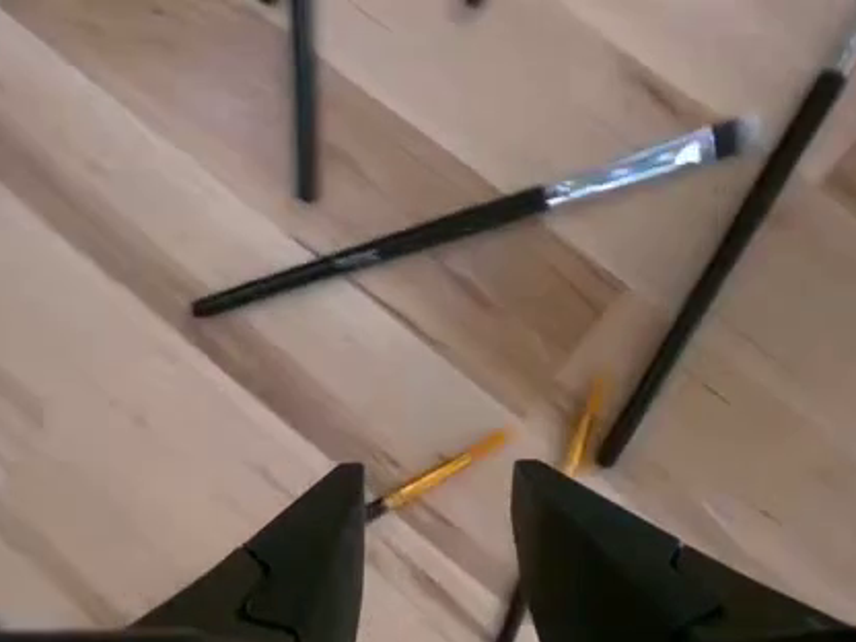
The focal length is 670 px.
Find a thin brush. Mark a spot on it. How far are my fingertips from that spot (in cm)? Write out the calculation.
Where the fingertips would meet: pixel (452, 484), depth ≈ 10.9 cm
Thin brush: pixel (717, 143), depth ≈ 15.8 cm
Forward = object depth − fingertip depth = 15.8 − 10.9 = 4.9 cm
Right of the fingertips ≈ 6.8 cm
Down from the fingertips ≈ -7.3 cm
Straight-line distance = √(forward² + right² + down²) = √(4.9² + 6.8² + (-7.3)²) = 11.1 cm
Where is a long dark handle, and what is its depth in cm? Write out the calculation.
Pixel: (817, 101)
Edges: (601, 465), (837, 72)
Size in pixels = √((837 − 601)² + (465 − 72)²) = 458 px
Physical size ≈ 10.6 cm
Depth = focal length × physical size / size in pixels = 670 × 10.6 / 458 = 15.5 cm
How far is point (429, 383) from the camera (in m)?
0.183
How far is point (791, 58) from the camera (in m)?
0.153
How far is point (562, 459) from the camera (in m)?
0.177
